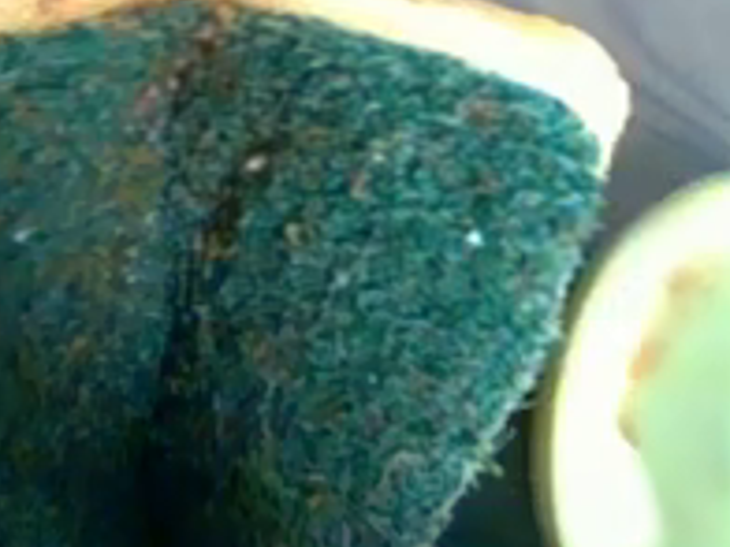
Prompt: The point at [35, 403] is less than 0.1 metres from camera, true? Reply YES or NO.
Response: YES

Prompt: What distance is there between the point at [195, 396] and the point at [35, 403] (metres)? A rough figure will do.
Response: approx 0.01 metres

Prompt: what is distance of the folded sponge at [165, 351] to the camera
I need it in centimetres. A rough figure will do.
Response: 7 centimetres from the camera.

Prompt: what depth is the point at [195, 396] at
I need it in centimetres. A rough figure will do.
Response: Around 7 centimetres.

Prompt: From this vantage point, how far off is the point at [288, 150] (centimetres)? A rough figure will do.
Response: The camera is 6 centimetres from the point at [288, 150].

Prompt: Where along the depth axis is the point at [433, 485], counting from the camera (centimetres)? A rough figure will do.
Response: Approximately 7 centimetres.

